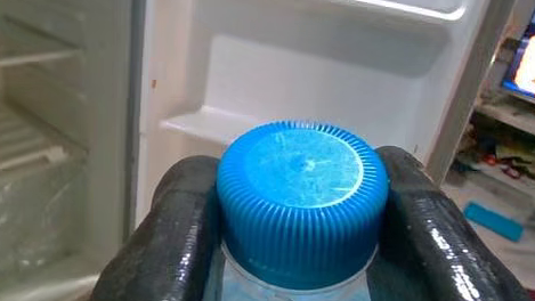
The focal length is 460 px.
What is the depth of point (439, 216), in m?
0.070
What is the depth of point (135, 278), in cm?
6.1
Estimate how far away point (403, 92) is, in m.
0.545
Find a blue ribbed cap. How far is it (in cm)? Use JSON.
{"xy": [301, 186], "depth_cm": 7.7}
